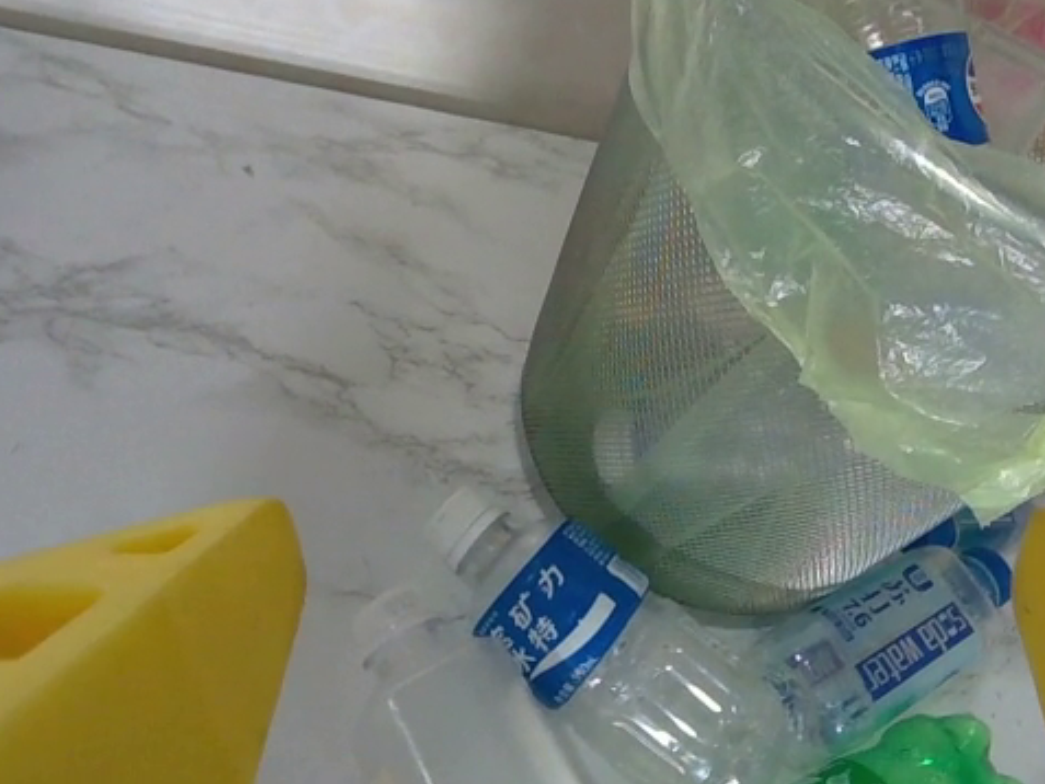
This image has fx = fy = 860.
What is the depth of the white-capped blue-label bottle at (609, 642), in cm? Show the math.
Actual span ≈ 5.5 cm
Opposite edges: (553, 707), (649, 596)
Span in the image = sqrt((649 - 553)^2 + (707 - 596)^2) = 147 px
Distance = focal length * actual span / span in the image = 860 * 5.5 / 147 = 32.2 cm
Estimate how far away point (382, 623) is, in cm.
34.8
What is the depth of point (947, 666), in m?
0.386
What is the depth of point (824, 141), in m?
0.209
